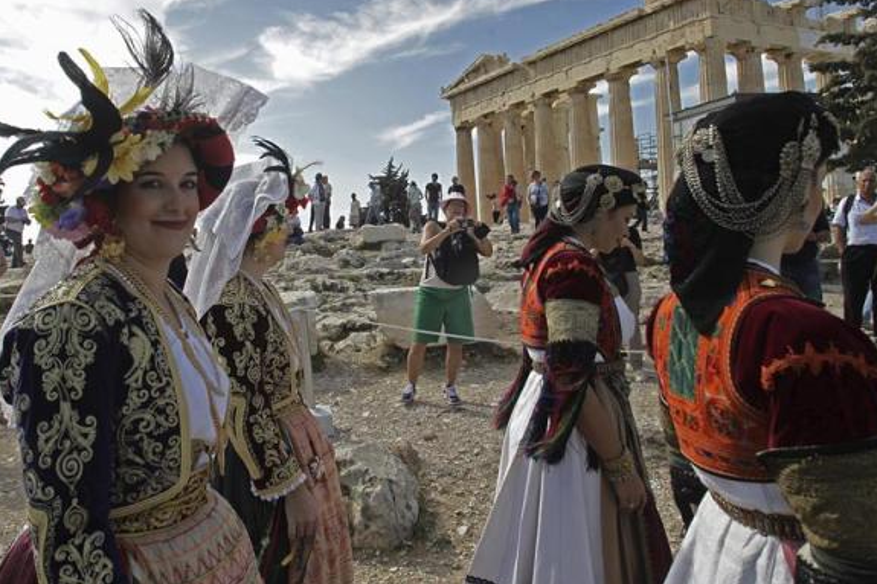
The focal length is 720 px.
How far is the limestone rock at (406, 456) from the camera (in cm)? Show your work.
Opposite edges: (391, 443), (421, 474)
Physical size ≈ 30.4 cm
Apparent size = √((421 − 391)² + (474 − 443)²) = 43 px
Depth = focal length × physical size ÷ apparent size = 720 × 30.4 ÷ 43 = 509.0 cm
